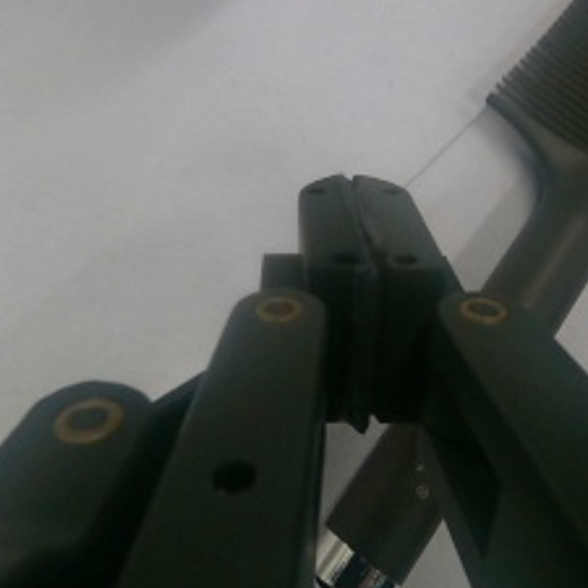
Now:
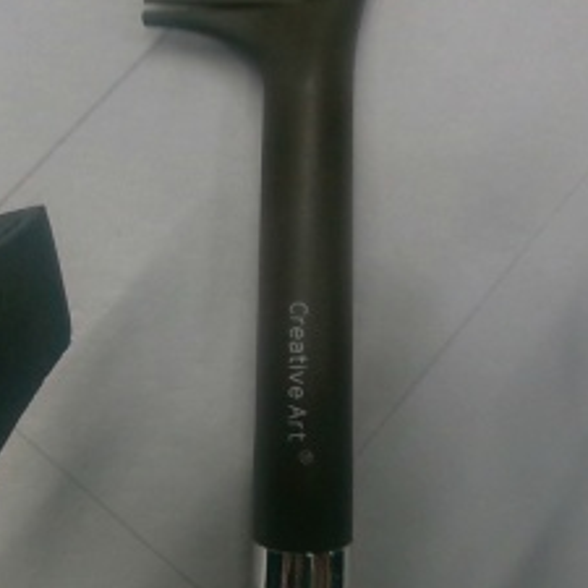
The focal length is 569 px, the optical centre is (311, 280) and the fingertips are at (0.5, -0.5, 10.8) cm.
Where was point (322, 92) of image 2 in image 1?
[583, 232]
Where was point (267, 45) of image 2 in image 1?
[561, 173]
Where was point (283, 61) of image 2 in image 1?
[566, 190]
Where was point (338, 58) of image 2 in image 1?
out of view
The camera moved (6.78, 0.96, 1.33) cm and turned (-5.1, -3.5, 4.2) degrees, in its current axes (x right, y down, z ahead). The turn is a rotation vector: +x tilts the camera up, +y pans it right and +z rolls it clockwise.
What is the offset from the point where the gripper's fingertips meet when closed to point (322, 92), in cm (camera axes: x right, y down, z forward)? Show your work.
Match in image 1: (583, 232)
Lens distortion: small
Corrected for the turn = (583, 232) rotated by (5.1, 3.5, -4.2) degrees = (625, 156)
Disparity in x = 625 − 322 = 303 px
Pixels from centre = 625 − 311 = 314 px
Depth = (focal length × move right − pixels from centre × move ahead) / disparity = (569 × 6.78 − 314 × 1.33) / 303 = (3857.82 − 417.62) / 303 = 3440.2 / 303 = 11.4 cm
Right of the camera = (x − centre x) × depth / focal length = (322 − 311) × 11.4 / 569 = 0.2 cm
Down from the camera = (y − centre y) × depth / focal length = (92 − 280) × 11.4 / 569 = -3.8 cm
From the fingertips = (right, down, depth) − fingertips = (0.2, -3.8, 11.4) − (0.5, -0.5, 10.8) = (-0.3, -3.3, 0.6) cm
Between the fingers? no
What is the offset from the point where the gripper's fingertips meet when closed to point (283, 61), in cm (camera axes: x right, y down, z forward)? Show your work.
Match in image 1: (566, 190)
Lens distortion: small
Corrected for the turn = (566, 190) rotated by (5.1, 3.5, -4.2) degrees = (605, 113)
Disparity in x = 605 − 283 = 322 px
Pixels from centre = 605 − 311 = 294 px
Depth = (focal length × move right − pixels from centre × move ahead) / disparity = (569 × 6.78 − 294 × 1.33) / 322 = (3857.82 − 391.02) / 322 = 3466.8 / 322 = 10.8 cm
Right of the camera = (x − centre x) × depth / focal length = (283 − 311) × 10.8 / 569 = -0.5 cm
Down from the camera = (y − centre y) × depth / focal length = (61 − 280) × 10.8 / 569 = -4.2 cm
From the fingertips = (right, down, depth) − fingertips = (-0.5, -4.2, 10.8) − (0.5, -0.5, 10.8) = (-1.0, -3.7, 0.0) cm
Between the fingers? no
